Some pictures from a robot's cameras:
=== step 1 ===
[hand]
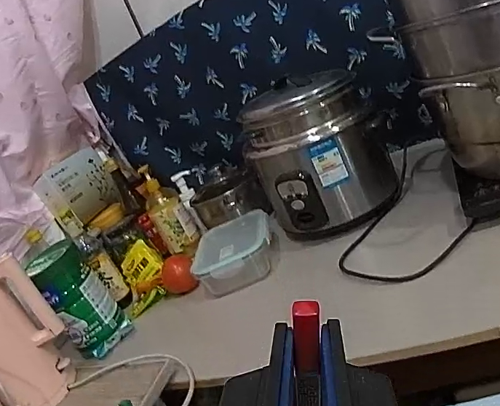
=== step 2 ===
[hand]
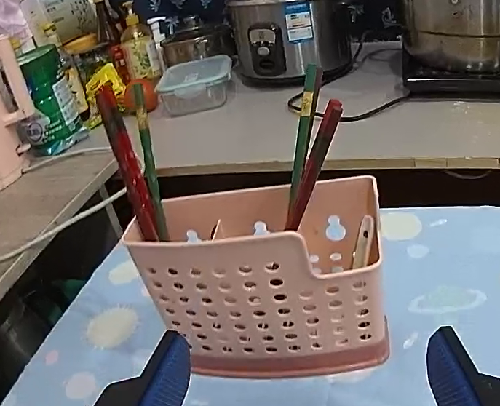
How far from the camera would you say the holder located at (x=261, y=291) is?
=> 31.5 centimeters
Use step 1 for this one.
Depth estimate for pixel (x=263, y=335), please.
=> 62.1 centimeters
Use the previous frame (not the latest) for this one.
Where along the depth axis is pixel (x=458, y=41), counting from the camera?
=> 51.5 centimeters
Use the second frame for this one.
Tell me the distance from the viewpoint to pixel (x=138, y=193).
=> 35.0 centimeters
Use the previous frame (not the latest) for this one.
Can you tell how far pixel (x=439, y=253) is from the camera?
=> 58.8 centimeters
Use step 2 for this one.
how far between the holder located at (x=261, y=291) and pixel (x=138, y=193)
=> 12.5 centimeters
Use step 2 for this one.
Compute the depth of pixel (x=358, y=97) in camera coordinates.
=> 78.7 centimeters
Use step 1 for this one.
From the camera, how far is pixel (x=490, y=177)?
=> 59.9 centimeters
